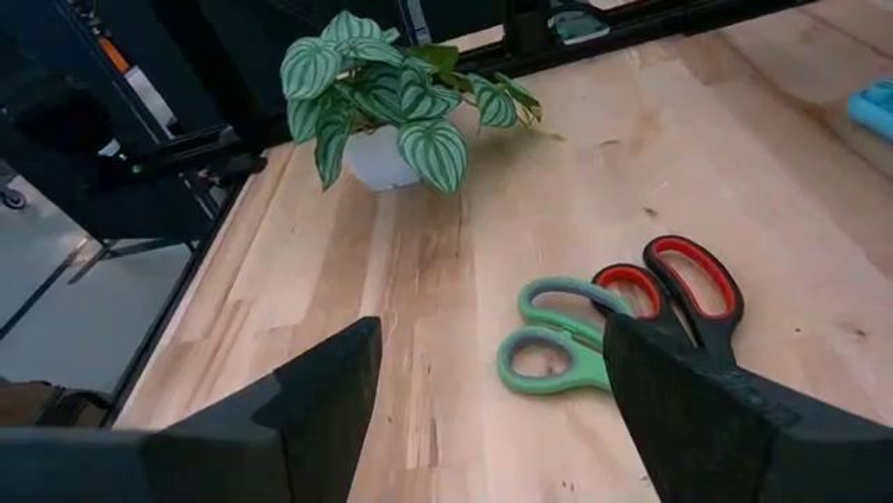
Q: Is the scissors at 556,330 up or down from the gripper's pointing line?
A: down
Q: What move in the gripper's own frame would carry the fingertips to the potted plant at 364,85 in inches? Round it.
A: left 3 inches, up 2 inches, forward 11 inches
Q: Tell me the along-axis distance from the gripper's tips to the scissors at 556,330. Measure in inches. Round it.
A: 5 inches
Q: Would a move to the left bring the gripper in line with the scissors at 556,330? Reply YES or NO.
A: NO
